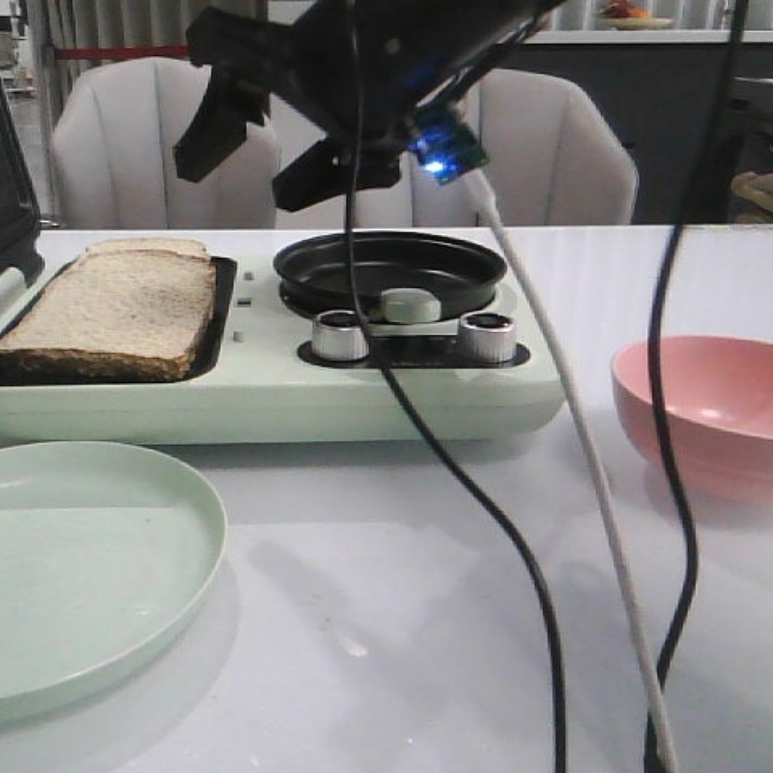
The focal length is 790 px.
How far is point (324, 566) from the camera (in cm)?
37.9
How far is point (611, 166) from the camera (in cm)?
129.8
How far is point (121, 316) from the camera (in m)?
0.47
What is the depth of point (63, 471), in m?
0.43
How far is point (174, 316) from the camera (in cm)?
47.1
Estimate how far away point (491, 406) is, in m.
0.43
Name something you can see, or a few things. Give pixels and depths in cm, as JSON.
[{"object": "dark washing machine", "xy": [723, 150], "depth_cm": 25.5}, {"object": "black round frying pan", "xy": [358, 268], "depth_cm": 64.0}]
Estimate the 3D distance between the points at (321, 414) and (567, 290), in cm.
42.8
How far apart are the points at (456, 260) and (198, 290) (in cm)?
21.9
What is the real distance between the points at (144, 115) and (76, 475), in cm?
153.3
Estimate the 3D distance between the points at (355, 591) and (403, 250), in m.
0.35
